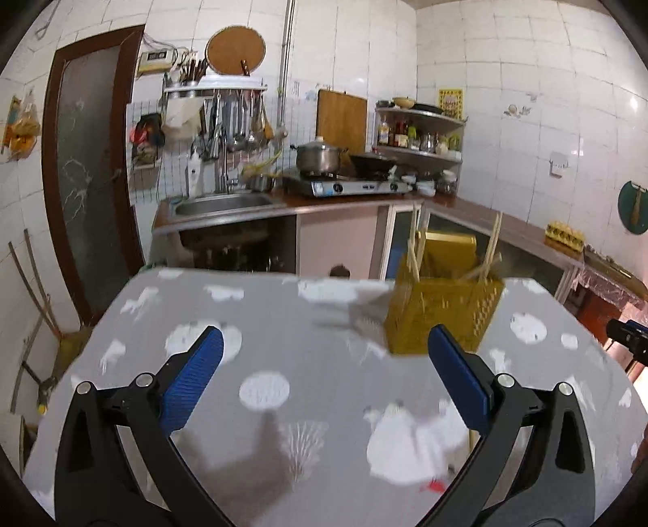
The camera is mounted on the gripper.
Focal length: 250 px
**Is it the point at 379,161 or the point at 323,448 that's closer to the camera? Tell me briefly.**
The point at 323,448 sits closer.

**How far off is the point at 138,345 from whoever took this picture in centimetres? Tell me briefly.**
It's 28.1 cm away.

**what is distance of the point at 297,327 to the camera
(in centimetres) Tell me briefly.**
It's about 37.7 cm away.

